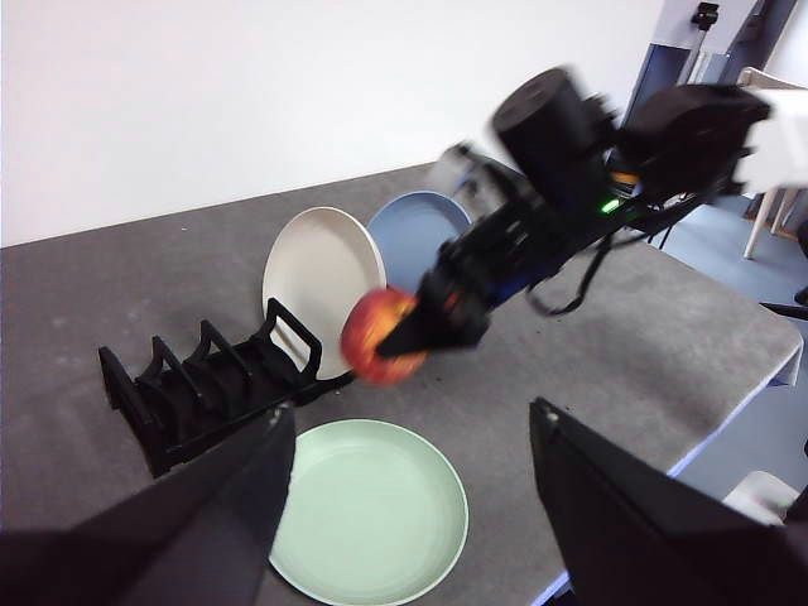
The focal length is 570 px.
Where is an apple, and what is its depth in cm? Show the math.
Position in the image: (380, 309)
Edge pixels: (372, 290), (389, 383)
Span in pixels = √((389 - 372)² + (383 - 290)²) = 95 px
Physical span ≈ 7.7 cm
Distance from the camera = focal length × physical span / span in pixels = 570 × 7.7 / 95 = 46.2 cm
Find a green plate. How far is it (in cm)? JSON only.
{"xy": [374, 523], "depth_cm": 54.6}
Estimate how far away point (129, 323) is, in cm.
72.4
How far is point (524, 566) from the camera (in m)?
0.543
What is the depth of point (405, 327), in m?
0.439
